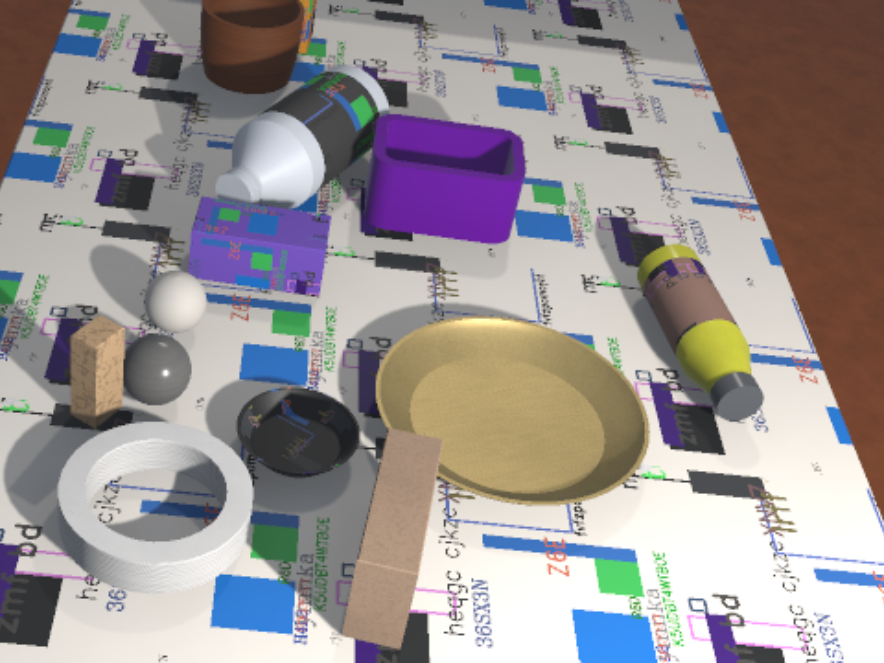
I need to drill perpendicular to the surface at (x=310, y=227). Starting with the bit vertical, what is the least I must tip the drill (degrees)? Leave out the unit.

0

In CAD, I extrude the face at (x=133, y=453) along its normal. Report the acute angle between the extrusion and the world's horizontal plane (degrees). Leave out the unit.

0

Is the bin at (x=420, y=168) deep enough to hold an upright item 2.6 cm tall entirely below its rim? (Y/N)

Y.

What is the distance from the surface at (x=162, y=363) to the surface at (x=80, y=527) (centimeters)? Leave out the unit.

12.4

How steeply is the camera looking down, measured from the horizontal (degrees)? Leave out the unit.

38

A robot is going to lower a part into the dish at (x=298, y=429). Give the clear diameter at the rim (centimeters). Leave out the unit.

6.9

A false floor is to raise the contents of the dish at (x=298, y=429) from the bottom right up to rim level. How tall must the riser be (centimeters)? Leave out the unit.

1.2

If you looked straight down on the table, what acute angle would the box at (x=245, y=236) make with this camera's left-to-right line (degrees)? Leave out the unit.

1

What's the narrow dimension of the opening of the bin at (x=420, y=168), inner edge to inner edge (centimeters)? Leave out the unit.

5.7

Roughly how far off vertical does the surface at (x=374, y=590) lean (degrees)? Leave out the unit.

0

